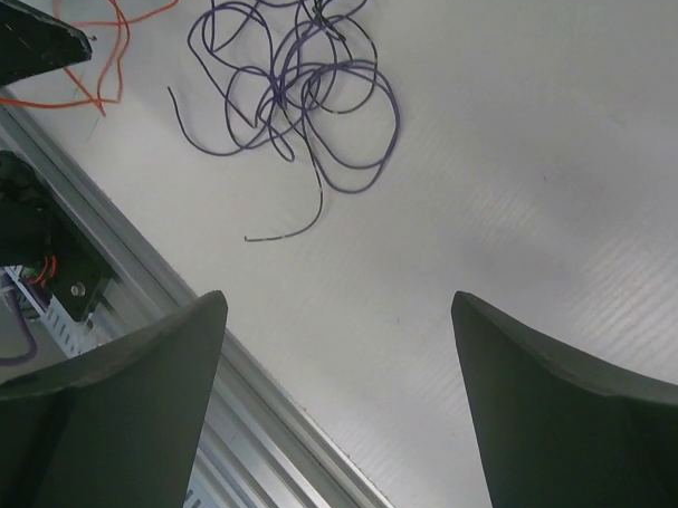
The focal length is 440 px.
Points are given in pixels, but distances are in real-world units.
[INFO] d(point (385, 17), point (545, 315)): 20.6 cm
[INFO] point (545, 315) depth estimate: 24.4 cm
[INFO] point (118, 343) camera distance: 10.0 cm
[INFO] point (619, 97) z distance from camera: 22.4 cm
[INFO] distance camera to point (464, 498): 27.0 cm
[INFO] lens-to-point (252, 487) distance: 34.2 cm
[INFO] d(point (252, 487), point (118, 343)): 29.4 cm
